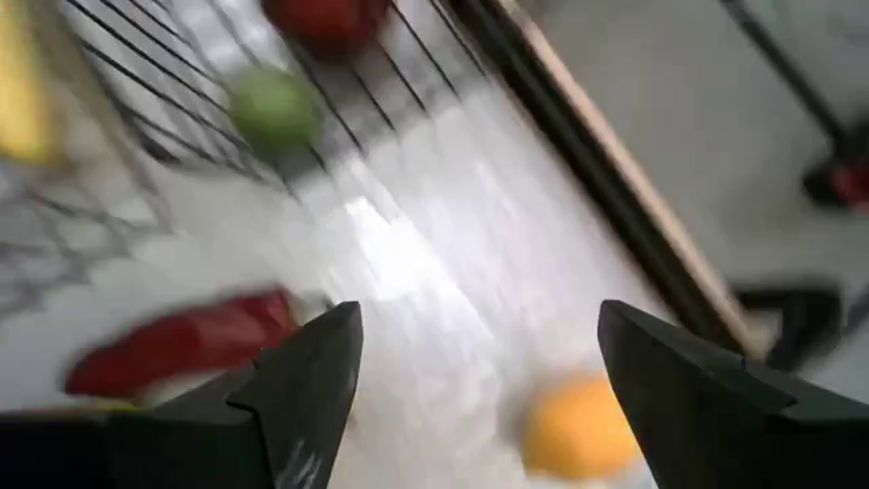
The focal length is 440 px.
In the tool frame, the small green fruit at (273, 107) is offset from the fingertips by 0.10m left, 0.04m up and 0.16m forward.
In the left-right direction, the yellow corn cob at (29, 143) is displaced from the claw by 0.23m left.
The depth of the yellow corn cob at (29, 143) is 0.24m.
